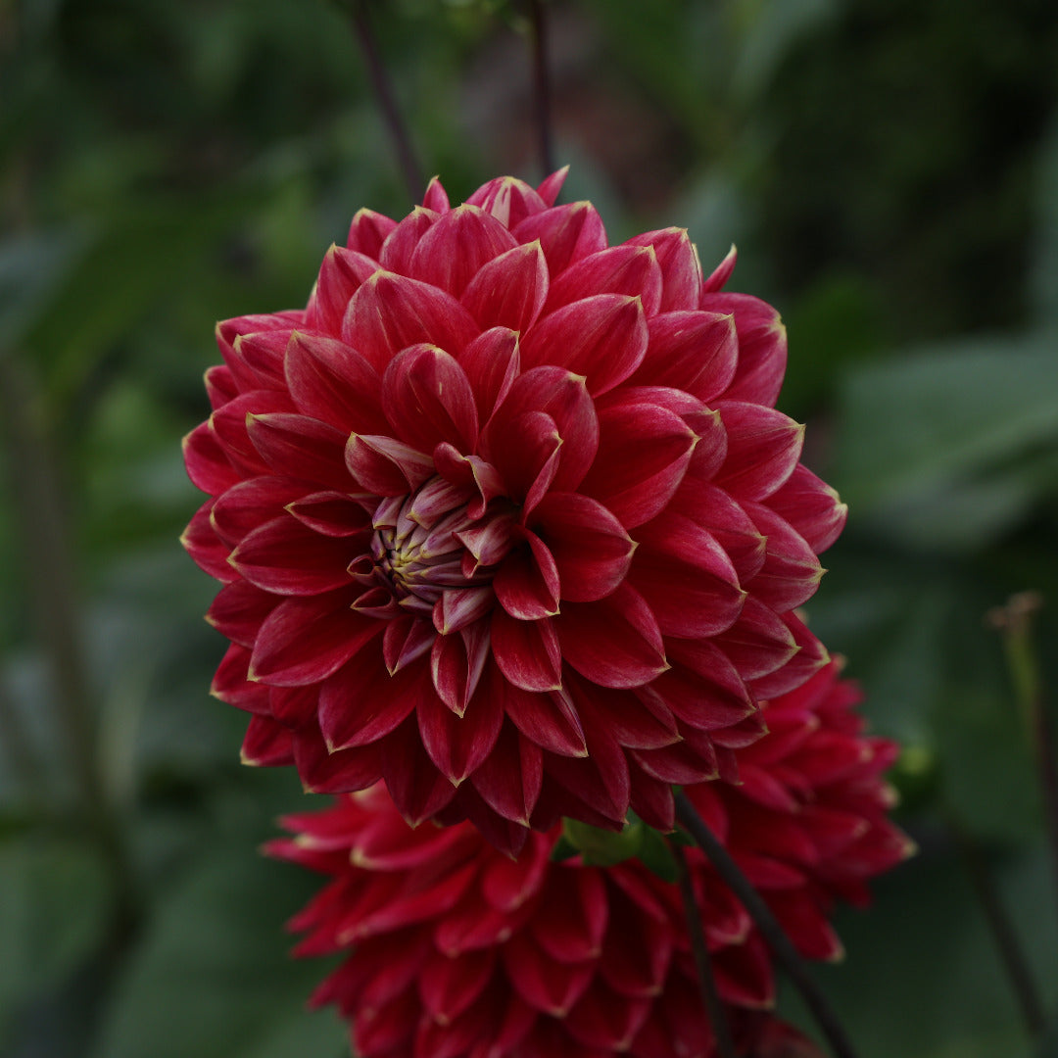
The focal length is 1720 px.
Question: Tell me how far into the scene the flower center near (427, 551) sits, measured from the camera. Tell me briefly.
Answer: The distance from the camera to the flower center near (427, 551) is 26.3 centimetres.

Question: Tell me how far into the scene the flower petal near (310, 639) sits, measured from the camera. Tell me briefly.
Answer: The distance from the camera to the flower petal near (310, 639) is 27.2 centimetres.

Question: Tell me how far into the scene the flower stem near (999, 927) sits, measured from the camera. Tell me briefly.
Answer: The distance from the camera to the flower stem near (999, 927) is 35.1 centimetres.

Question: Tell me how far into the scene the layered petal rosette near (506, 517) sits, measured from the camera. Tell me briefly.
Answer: The distance from the camera to the layered petal rosette near (506, 517) is 27.4 centimetres.

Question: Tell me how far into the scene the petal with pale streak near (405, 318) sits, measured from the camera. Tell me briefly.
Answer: The distance from the camera to the petal with pale streak near (405, 318) is 26.7 centimetres.

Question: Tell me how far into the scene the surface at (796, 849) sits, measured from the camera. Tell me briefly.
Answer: The distance from the camera to the surface at (796, 849) is 30.2 centimetres.

